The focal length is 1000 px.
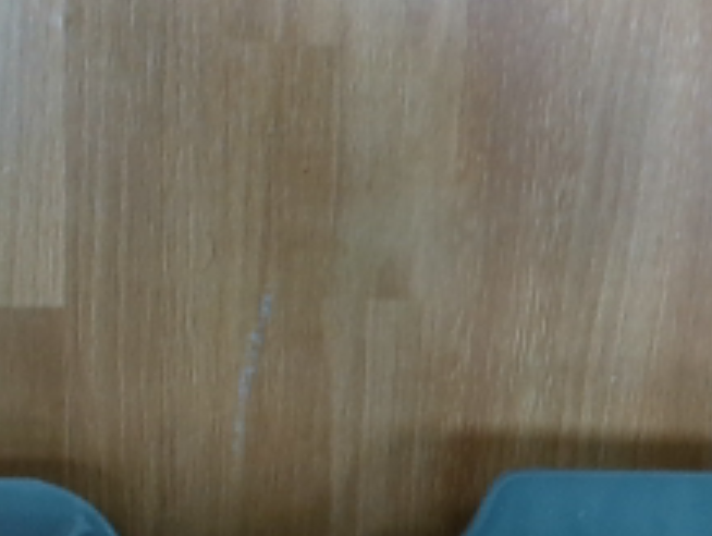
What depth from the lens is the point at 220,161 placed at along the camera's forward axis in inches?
8.32

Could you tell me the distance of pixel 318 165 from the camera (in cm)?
21.3

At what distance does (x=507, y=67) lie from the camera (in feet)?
0.694

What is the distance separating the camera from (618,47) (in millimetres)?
212

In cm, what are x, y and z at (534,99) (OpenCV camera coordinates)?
(3.8, -3.6, 21.3)

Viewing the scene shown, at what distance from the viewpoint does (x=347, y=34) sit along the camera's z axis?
0.681ft

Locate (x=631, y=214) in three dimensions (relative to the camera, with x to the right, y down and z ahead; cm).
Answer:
(6.2, -1.2, 22.0)

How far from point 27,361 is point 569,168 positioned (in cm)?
12.4

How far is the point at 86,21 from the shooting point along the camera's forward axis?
203 millimetres

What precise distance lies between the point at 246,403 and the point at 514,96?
8.9cm

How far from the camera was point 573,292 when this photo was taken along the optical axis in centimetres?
22.4

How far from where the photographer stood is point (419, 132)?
0.213 meters

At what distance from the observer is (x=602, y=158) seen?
21.7 cm

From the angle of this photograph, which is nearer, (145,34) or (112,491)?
(145,34)

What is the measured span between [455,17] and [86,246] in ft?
0.299

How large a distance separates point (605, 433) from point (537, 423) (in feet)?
0.055

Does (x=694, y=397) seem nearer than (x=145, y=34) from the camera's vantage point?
No

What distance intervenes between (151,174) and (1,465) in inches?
2.82

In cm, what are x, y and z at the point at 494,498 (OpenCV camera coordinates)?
(2.9, 4.8, 20.8)
